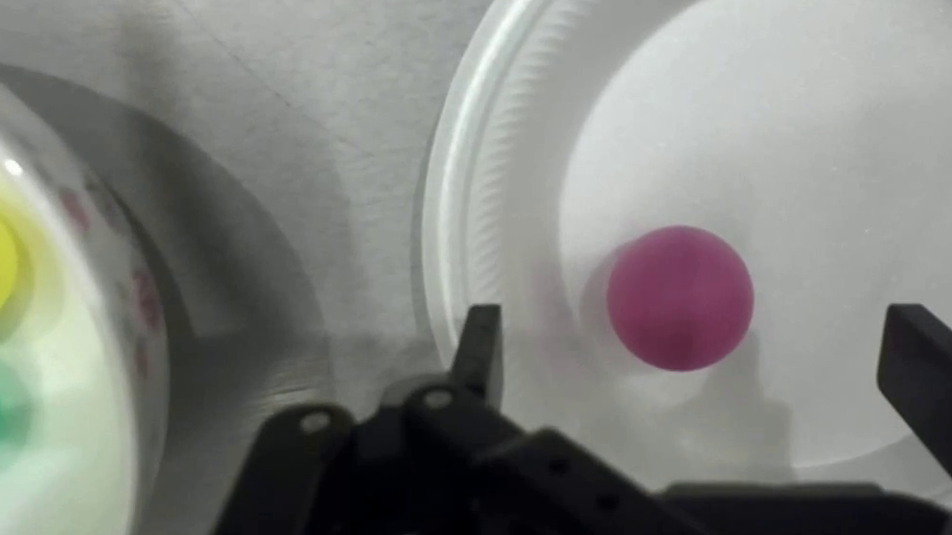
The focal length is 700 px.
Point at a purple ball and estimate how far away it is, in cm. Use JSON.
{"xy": [679, 296], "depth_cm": 19.0}
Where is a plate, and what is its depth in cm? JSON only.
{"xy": [828, 74], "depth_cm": 20.4}
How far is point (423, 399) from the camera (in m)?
0.12
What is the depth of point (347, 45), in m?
0.19
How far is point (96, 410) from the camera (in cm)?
19.4
